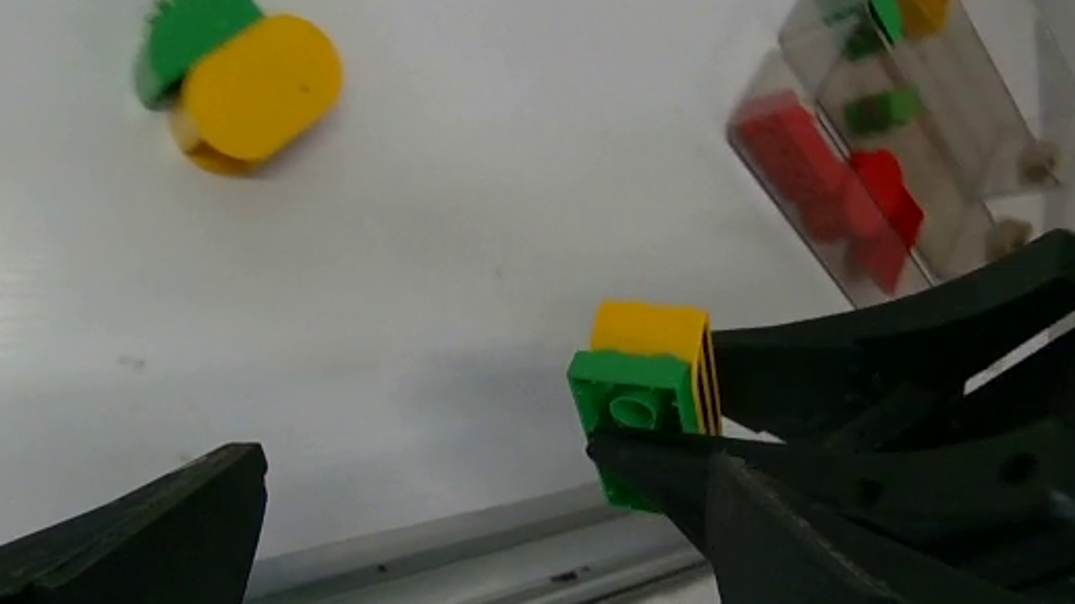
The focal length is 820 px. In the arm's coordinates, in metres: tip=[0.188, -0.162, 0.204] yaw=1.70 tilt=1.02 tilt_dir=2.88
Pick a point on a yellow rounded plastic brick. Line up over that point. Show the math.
Yellow rounded plastic brick: at (270, 84)
Going straight down, the gripper lands at: (229, 426)
Error right in the image ≈ 0.004 m
Error up in the image ≈ 0.125 m
Image right, in the arm's axes = (cos(yaw), sin(yaw)) = (cos(1.70), sin(1.70)) = (-0.129, 0.992)
Image up, in the arm's axes = (-sin(yaw), cos(yaw)) = (-0.992, -0.129)
Move = error right × image right + error up × image up = 0.004 × (-0.129, 0.992) + 0.125 × (-0.992, -0.129) = (-0.125, -0.012) m
Goal = tip + move = (0.188, -0.162) + (-0.125, -0.012) = (0.063, -0.174) m
Length of the move = √((-0.125)² + (-0.012)²) = 0.126 m
Lined up before the move (within 0.02 m)? 0.126 ≥ 0.02, so no
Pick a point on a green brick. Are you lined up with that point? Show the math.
Green brick: at (191, 21)
Going straight down, the gripper lands at: (229, 426)
Error right in the image ≈ -0.024 m
Error up in the image ≈ 0.140 m
Image right, in the arm's axes = (cos(yaw), sin(yaw)) = (cos(1.70), sin(1.70)) = (-0.129, 0.992)
Image up, in the arm's axes = (-sin(yaw), cos(yaw)) = (-0.992, -0.129)
Move = error right × image right + error up × image up = -0.024 × (-0.129, 0.992) + 0.140 × (-0.992, -0.129) = (-0.136, -0.042) m
Goal = tip + move = (0.188, -0.162) + (-0.136, -0.042) = (0.052, -0.204) m
Length of the move = √((-0.136)² + (-0.042)²) = 0.142 m
Lined up (within 0.02 m)? 0.142 ≥ 0.02, so no
